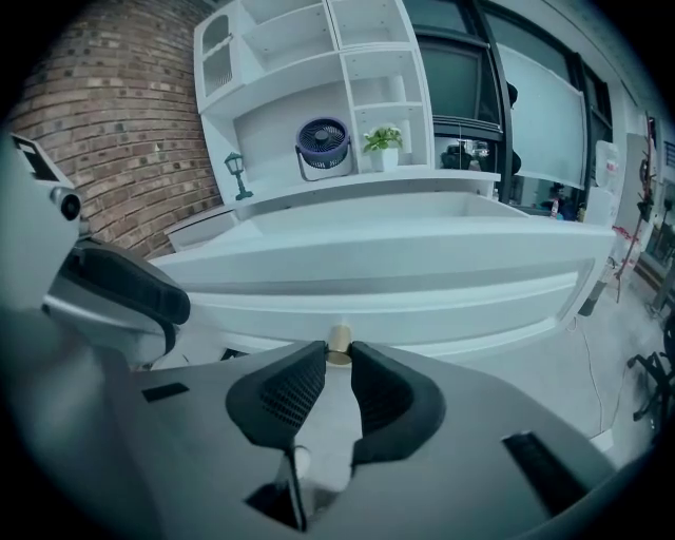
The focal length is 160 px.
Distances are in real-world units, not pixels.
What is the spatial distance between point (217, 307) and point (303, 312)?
9.8 cm

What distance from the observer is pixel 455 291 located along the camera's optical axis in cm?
10.7

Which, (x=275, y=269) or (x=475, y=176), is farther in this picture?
(x=475, y=176)

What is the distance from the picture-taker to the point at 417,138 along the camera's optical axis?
54.4cm

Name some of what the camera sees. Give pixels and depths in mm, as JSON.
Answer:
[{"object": "small brass knob", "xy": [339, 338], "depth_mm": 114}]

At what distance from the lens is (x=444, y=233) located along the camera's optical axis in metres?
0.092

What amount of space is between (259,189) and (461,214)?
102.4 cm

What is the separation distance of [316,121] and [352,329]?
56.4cm

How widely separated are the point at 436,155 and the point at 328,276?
1.501 meters

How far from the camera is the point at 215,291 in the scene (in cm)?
14.2

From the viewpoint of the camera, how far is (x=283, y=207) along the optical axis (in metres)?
0.363

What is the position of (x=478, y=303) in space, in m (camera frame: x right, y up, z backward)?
(0.112, -0.031, -0.103)

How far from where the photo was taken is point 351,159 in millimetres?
471

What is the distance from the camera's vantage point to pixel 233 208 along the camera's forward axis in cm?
34.5

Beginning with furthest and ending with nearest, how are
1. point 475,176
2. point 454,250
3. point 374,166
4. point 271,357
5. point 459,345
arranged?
point 374,166 > point 475,176 > point 459,345 > point 454,250 > point 271,357

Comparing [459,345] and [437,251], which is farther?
[459,345]

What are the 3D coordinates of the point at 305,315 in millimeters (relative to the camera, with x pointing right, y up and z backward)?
(-27, -42, -127)

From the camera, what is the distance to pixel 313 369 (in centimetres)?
8.9
